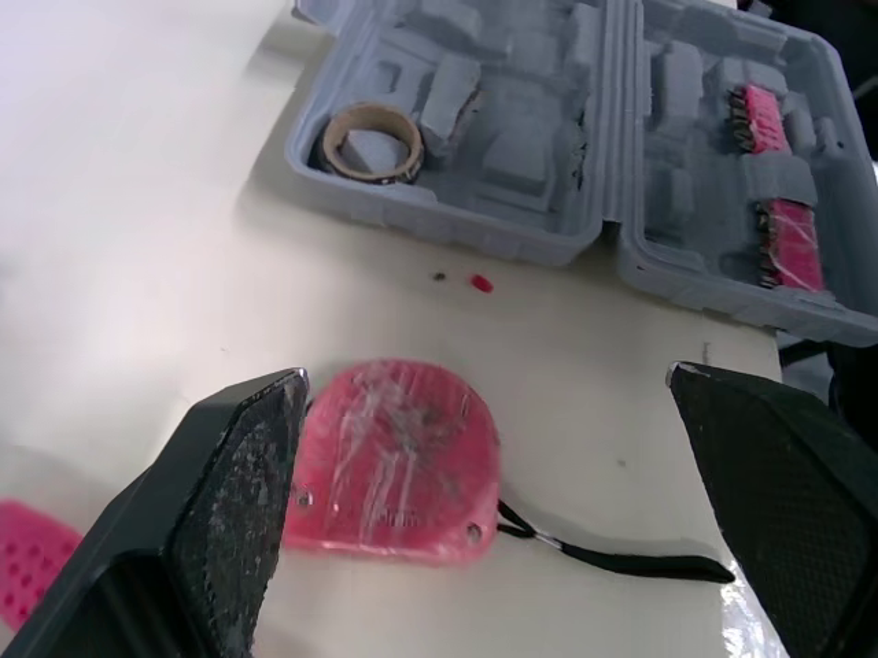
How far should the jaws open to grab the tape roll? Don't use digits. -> four centimetres
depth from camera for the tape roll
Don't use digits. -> twenty-one centimetres
